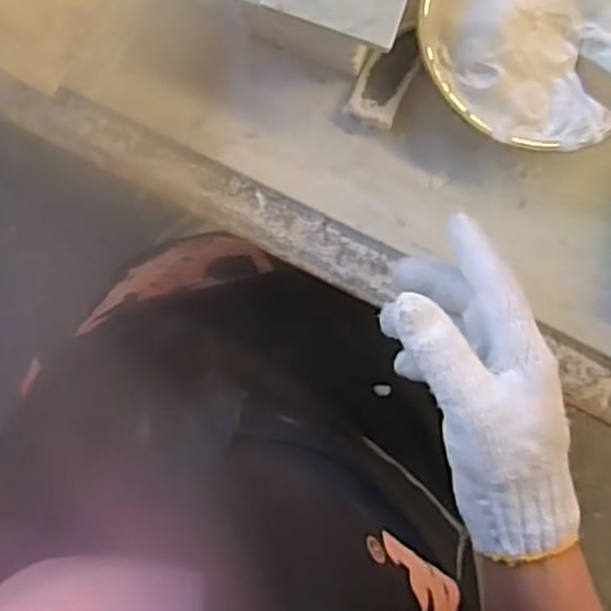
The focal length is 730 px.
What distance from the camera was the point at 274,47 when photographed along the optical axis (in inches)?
17.60

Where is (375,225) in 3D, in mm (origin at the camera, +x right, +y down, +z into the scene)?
(44, -54, 462)

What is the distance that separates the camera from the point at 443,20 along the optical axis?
0.416 m

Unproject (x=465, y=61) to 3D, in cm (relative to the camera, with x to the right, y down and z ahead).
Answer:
(9.5, -14.6, 41.9)

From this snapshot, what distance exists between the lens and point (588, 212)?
48.4 centimetres

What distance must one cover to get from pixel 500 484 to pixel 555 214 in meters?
0.192

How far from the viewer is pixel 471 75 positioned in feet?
1.381

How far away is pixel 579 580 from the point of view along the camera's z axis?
38.8cm

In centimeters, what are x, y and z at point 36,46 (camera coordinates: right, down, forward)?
(-14.1, -13.7, 35.6)

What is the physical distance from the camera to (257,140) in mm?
459

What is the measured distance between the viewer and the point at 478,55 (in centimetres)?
41.6

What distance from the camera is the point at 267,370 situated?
49.9 cm

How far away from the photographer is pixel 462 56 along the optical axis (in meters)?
0.418

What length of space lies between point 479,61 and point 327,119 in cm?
10.1

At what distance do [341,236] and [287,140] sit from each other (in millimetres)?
72
